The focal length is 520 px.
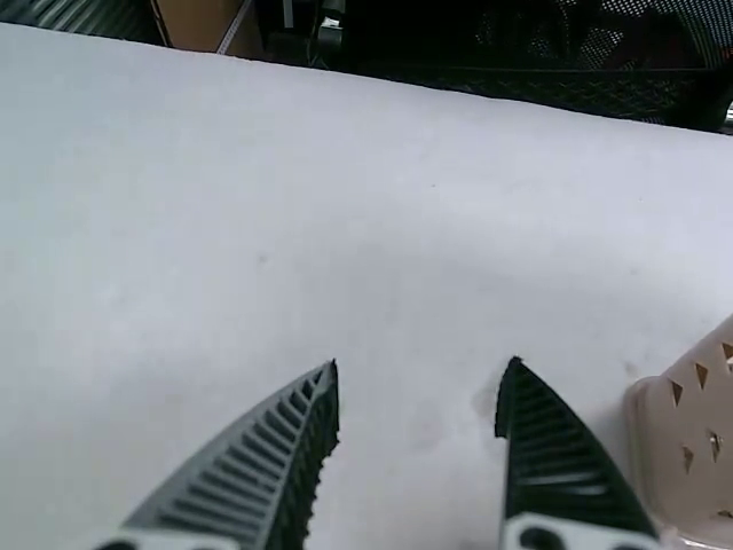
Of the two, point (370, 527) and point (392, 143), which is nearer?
point (370, 527)

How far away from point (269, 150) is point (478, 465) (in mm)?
208

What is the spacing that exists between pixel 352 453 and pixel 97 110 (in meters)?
0.257

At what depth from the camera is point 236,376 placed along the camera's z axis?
0.221 metres

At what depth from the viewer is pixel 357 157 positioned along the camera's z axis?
312mm

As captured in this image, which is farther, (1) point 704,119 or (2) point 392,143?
(1) point 704,119

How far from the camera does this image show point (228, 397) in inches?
8.49

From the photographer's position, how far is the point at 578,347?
0.805 ft

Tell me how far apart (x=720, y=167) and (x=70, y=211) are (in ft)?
1.289

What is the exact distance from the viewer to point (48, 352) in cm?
22.0

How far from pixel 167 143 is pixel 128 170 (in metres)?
0.029

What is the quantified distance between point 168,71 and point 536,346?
0.949ft

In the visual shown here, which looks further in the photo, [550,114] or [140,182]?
[550,114]

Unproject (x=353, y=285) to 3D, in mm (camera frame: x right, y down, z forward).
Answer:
(-7, 4, 255)

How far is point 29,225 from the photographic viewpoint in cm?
26.0

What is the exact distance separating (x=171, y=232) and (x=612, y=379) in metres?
0.225

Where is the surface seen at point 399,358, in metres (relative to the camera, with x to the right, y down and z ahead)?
(0.015, 0.037, 0.233)

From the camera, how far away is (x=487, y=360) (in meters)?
0.237

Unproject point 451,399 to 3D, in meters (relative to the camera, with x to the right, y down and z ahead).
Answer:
(0.037, 0.053, 0.224)

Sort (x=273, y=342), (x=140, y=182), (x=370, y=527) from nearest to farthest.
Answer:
(x=370, y=527)
(x=273, y=342)
(x=140, y=182)

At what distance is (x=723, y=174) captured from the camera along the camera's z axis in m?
0.335

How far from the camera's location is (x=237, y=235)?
0.878 ft

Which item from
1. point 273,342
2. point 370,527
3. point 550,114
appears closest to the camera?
point 370,527
